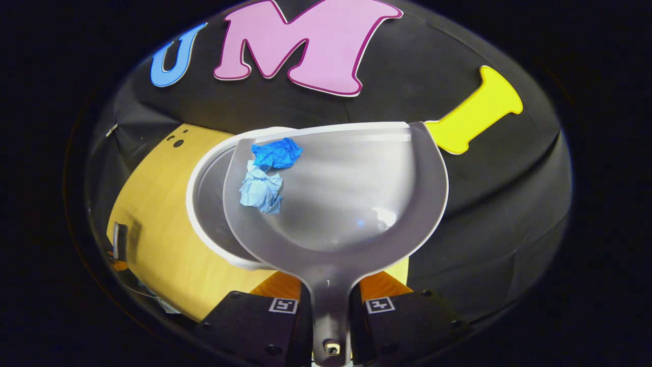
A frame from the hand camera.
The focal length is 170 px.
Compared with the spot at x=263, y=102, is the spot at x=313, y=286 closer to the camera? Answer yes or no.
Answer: yes
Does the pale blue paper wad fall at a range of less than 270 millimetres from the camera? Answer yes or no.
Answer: yes
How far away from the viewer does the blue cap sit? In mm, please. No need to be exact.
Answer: blue cap not found
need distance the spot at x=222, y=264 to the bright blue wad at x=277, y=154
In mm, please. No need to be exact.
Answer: 339
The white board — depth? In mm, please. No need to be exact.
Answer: not in frame
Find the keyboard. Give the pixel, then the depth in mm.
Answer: not visible
